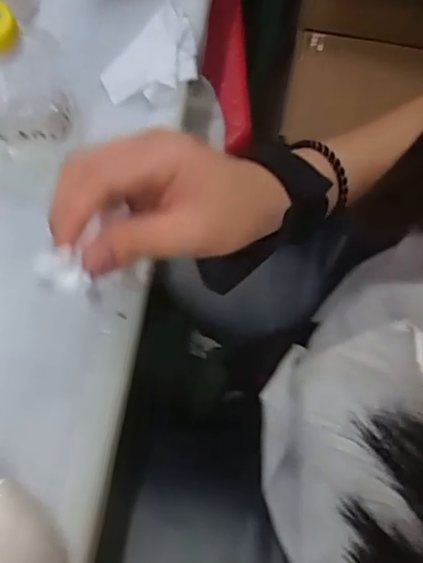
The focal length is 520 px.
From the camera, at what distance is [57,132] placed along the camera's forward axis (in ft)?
1.061

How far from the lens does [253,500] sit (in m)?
0.512

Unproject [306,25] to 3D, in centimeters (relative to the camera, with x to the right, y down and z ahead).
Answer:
(16.4, -44.5, 84.7)

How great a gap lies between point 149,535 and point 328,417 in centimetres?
25.1

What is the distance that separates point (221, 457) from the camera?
1.763 feet

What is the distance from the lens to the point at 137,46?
1.285ft

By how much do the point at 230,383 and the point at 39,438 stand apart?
0.250 metres

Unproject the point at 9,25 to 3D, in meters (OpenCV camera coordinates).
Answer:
(-0.105, -0.132, 0.236)

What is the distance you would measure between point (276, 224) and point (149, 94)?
172 mm

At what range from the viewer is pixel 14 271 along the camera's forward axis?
0.354 m

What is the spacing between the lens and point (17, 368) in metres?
0.351

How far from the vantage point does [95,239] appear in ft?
0.745

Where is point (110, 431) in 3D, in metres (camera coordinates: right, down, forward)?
(-0.068, 0.093, 0.357)

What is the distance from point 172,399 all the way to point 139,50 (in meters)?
0.339

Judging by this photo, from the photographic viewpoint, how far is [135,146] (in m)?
0.232

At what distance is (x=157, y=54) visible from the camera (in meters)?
0.393

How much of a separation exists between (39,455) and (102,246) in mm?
173
